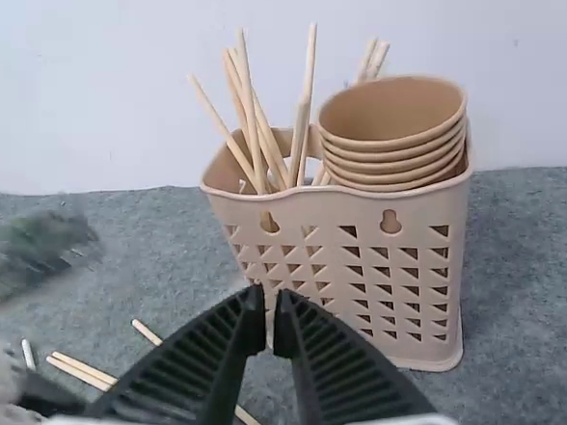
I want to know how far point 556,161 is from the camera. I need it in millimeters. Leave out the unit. 418
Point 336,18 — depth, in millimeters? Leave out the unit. 389
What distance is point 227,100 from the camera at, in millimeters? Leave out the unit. 477
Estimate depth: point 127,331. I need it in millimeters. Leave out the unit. 393
